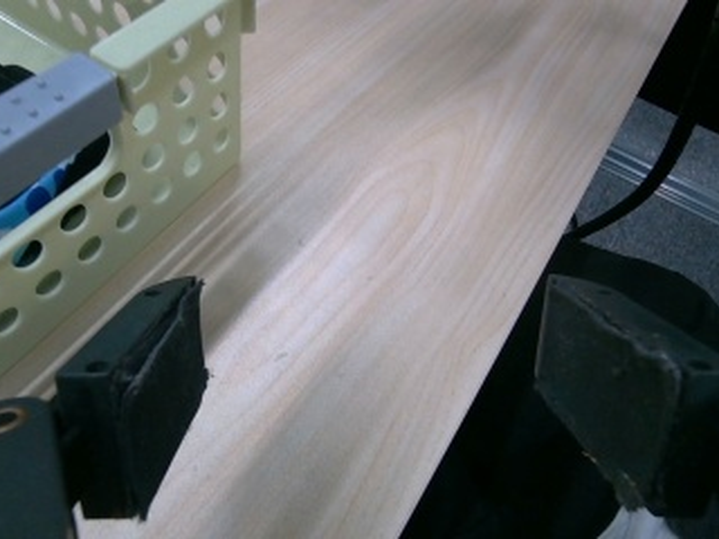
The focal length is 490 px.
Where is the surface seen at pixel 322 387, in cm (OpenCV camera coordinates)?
(-1.2, 3.8, 15.6)

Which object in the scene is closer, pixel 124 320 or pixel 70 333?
pixel 124 320

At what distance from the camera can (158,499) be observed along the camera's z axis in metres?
0.131

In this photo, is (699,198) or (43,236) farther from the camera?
(699,198)

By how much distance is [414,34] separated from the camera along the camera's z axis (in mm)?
267

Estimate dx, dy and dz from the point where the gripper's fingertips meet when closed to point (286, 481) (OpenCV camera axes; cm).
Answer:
(-2.4, 5.4, 2.5)

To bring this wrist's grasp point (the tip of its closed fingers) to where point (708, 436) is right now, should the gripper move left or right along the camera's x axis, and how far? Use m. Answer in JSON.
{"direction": "right", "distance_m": 0.042}

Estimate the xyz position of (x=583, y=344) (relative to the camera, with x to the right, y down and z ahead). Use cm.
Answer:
(3.7, 1.3, 8.4)

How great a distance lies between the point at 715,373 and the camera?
0.209 feet

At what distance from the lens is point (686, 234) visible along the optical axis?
119.9 centimetres

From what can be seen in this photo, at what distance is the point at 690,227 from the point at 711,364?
1.378 metres

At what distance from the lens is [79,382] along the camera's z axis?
60 mm

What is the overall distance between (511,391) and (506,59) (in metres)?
0.190

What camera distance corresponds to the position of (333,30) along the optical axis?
0.846ft

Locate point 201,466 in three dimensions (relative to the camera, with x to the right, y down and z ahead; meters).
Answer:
(-0.045, 0.056, 0.137)

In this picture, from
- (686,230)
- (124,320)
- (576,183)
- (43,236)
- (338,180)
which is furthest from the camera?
(686,230)

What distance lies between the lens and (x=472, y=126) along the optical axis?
9.22 inches

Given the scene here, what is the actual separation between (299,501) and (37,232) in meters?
0.100

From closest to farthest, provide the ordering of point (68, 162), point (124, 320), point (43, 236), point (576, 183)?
point (124, 320) → point (43, 236) → point (68, 162) → point (576, 183)

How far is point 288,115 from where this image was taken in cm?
21.8

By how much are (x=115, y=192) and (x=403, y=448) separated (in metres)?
0.116

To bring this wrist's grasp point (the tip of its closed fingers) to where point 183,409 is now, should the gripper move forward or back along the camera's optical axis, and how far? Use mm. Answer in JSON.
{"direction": "back", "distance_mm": 32}

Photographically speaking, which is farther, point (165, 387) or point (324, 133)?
point (324, 133)

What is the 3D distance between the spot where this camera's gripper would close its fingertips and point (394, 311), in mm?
62

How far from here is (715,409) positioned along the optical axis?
65 mm

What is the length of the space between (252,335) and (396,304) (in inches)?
2.05

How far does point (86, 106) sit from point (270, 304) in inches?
3.50
